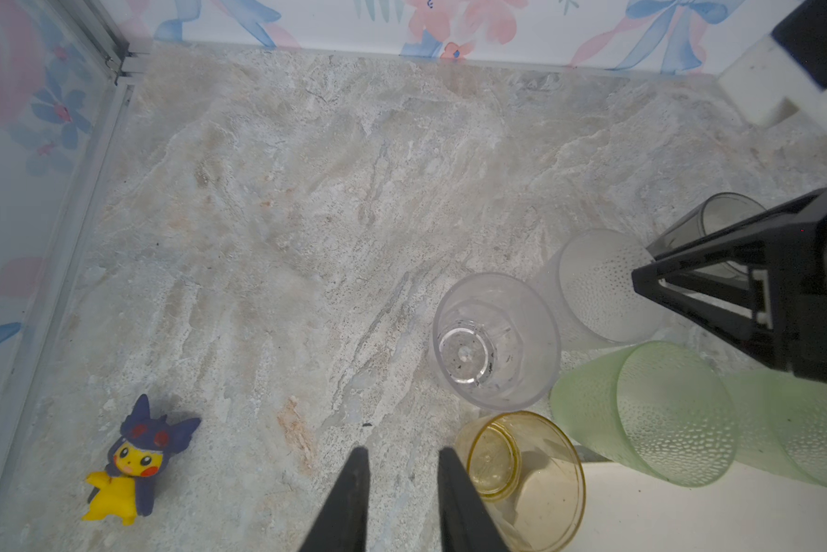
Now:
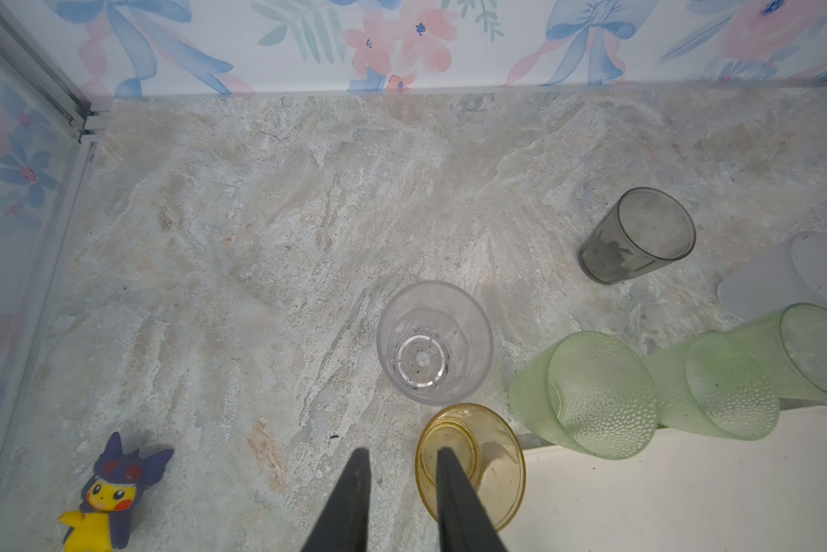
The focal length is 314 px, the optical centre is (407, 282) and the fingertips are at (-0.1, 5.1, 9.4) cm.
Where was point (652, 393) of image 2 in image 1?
[729, 415]
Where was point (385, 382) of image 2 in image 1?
[424, 374]
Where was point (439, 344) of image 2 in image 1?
[483, 340]
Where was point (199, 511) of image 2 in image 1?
[224, 485]
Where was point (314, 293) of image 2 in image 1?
[353, 270]
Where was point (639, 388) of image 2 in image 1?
[712, 406]
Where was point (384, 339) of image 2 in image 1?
[440, 331]
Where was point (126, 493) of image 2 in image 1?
[153, 459]
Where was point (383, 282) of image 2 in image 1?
[427, 267]
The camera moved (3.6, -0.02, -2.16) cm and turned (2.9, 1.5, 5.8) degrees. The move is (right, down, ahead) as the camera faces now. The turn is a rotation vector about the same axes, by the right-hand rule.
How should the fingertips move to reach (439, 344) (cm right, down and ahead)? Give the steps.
In image 1: (483, 340)
Lens distortion: small
Corrected for the turn = (483, 340) rotated by (-2.9, -1.5, -5.8) degrees = (481, 349)
Shift in x = 481 - 439 = 42 px
Pixels from centre = 481 - 407 = 74 px
Depth = (focal length × move right - pixels from centre × move ahead) / shift = (314 × 3.6 - 74 × (-2.16)) / 42 = (1130.4 - (-159.84)) / 42 = 1290.24 / 42 = 30.7 cm
Right of the camera ≈ 3.2 cm
Down from the camera ≈ 5.6 cm
Offset = (right, down, depth) - fingertips = (3.2, 5.6, 30.7) - (-0.1, 5.1, 9.4) = (3.3, 0.5, 21.3) cm
Between the fingers? no
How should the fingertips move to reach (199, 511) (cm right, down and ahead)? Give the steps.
In image 1: (224, 485)
Lens distortion: small
Corrected for the turn = (224, 485) rotated by (-2.9, -1.5, -5.8) degrees = (229, 531)
Shift in x = 229 - 199 = 30 px
Pixels from centre = 229 - 407 = -178 px
Depth = (focal length × move right - pixels from centre × move ahead) / shift = (314 × 3.6 - (-178) × (-2.16)) / 30 = (1130.4 - 384.48) / 30 = 745.92 / 30 = 24.9 cm
Right of the camera ≈ -16.5 cm
Down from the camera ≈ 16.9 cm
Offset = (right, down, depth) - fingertips = (-16.5, 16.9, 24.9) - (-0.1, 5.1, 9.4) = (-16.4, 11.8, 15.5) cm
Between the fingers? no
